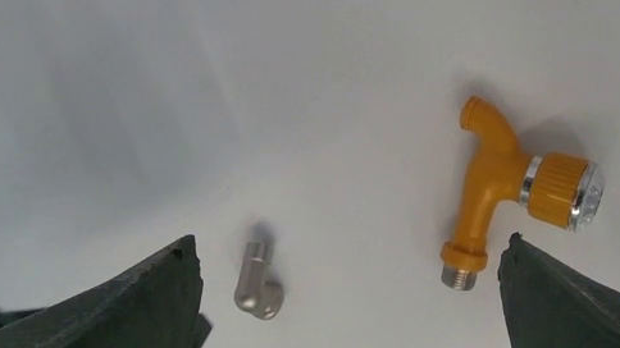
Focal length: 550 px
Question: If this photo were rotated a quarter turn clockwise, would the orange faucet located at x=554, y=183 end up below or above the grey fitting located at x=259, y=293?
Answer: below

Question: If the orange faucet located at x=554, y=183 tows the grey fitting located at x=259, y=293 behind it, which way is the pair heading in the image, right or left?
Answer: right

Question: Viewed upside down, would the orange faucet located at x=554, y=183 look lower in the photo than the grey fitting located at x=259, y=293?
Answer: yes

